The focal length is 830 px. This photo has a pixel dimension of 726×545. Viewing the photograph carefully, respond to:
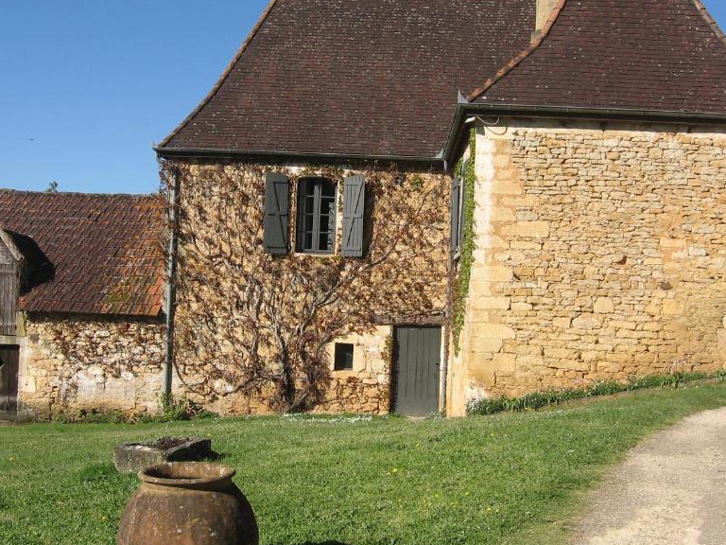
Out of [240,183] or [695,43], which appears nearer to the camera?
[695,43]

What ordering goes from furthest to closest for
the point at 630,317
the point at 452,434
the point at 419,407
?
1. the point at 419,407
2. the point at 630,317
3. the point at 452,434

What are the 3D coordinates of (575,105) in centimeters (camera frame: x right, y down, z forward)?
(322, -253, 1260)

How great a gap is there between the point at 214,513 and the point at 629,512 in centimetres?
344

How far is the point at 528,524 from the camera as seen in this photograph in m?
6.61

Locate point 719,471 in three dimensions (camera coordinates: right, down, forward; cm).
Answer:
(335, 187, 780)

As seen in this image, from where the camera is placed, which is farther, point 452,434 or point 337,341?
point 337,341

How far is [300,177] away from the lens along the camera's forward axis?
16.8 meters

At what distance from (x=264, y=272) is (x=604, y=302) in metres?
7.08

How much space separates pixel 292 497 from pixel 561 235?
6.79m

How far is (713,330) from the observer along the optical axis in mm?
12700

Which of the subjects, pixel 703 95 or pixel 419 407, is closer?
pixel 703 95

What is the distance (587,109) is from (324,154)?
5742mm

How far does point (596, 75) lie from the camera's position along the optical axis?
1304 cm

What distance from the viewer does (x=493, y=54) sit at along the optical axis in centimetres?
1811

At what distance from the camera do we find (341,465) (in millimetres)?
8825

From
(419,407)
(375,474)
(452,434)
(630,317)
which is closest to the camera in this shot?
(375,474)

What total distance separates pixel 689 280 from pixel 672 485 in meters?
6.01

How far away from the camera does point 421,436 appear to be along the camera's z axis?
397 inches

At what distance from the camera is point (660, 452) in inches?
335

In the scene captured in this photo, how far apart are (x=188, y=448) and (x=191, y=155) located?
8694 mm

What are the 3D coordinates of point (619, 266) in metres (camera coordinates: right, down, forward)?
(3.93, -0.09, 12.73)

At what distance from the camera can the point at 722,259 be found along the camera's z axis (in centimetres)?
1272
